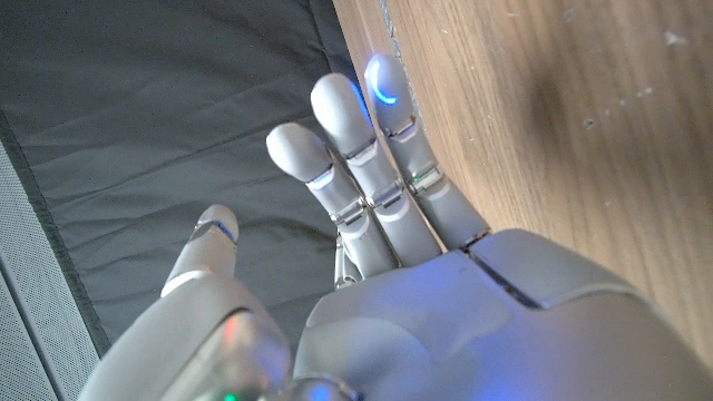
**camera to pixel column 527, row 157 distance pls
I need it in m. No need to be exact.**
Approx. 0.16 meters

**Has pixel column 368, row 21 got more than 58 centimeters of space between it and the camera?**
Nope

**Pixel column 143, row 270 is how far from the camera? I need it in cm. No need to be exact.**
Approx. 62 centimeters

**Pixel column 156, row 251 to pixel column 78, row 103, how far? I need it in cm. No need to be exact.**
Approx. 36 centimeters

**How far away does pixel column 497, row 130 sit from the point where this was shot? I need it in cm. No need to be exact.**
Approx. 18 centimeters

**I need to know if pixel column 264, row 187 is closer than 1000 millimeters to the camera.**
Yep

